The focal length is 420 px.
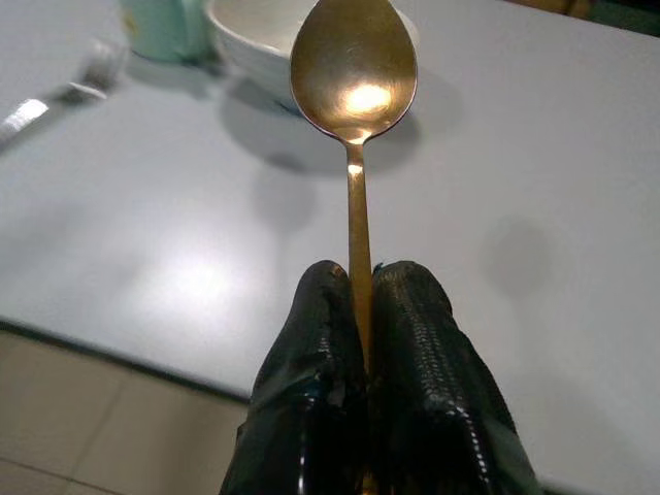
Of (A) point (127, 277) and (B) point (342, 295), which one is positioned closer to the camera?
(B) point (342, 295)

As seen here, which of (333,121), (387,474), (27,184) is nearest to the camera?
(387,474)

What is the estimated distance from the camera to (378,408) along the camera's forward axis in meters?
0.069

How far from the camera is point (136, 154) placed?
0.270 meters

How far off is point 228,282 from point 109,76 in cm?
22.0

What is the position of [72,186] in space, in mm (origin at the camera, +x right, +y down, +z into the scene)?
(-152, -34, 243)

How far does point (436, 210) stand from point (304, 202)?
0.288 ft

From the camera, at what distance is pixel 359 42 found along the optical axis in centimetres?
13.2

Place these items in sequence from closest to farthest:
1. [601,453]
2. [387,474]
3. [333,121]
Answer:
[387,474], [333,121], [601,453]

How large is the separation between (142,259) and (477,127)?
28.4cm

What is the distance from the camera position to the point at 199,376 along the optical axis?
7.02 inches

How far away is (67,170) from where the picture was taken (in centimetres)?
25.0

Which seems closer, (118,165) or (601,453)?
(601,453)

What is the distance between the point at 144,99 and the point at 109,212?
0.119 meters

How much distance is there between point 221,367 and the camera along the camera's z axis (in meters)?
0.183

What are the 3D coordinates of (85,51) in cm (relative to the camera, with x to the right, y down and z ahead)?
(-20.3, -16.0, 34.1)

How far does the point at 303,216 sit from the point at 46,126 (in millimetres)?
183

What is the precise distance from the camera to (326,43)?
132 millimetres

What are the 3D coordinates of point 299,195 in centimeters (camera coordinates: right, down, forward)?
(-2.0, -3.1, 26.5)

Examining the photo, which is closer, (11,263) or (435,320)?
(435,320)

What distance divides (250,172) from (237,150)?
0.025 m

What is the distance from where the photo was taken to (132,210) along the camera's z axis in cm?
23.7

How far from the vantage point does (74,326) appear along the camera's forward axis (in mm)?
185
